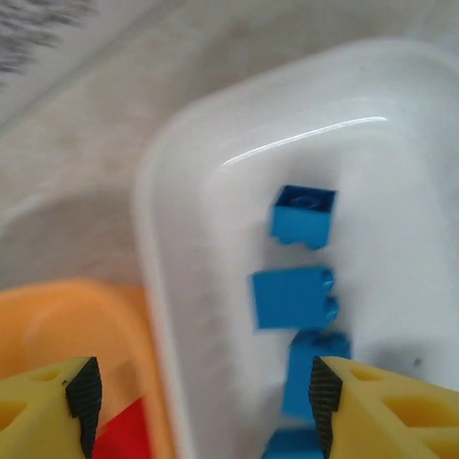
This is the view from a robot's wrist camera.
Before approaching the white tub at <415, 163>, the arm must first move one hundred sixteen millimetres to the right and eighteen millimetres up.
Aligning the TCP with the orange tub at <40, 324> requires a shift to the left.
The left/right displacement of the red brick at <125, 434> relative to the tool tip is fifty-one millimetres to the left.
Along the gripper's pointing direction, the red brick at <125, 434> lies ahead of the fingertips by ninety-three millimetres.
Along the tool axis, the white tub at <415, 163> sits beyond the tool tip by one hundred thirty-two millimetres.
